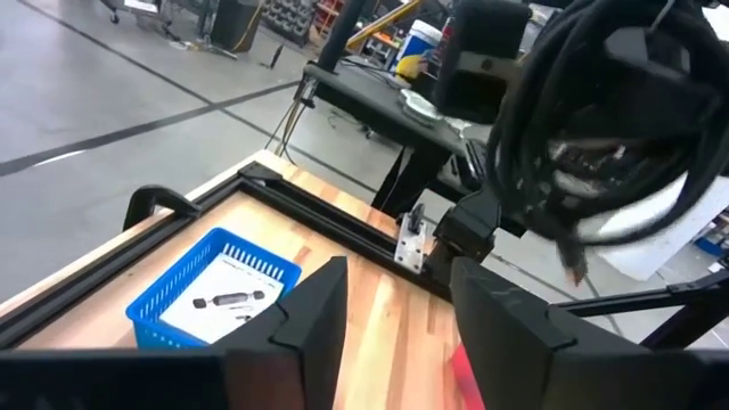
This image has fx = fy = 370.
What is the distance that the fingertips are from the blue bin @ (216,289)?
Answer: Approx. 34.1 centimeters.
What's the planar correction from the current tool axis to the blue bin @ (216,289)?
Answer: Left by 17.3 centimeters, down by 16.2 centimeters.
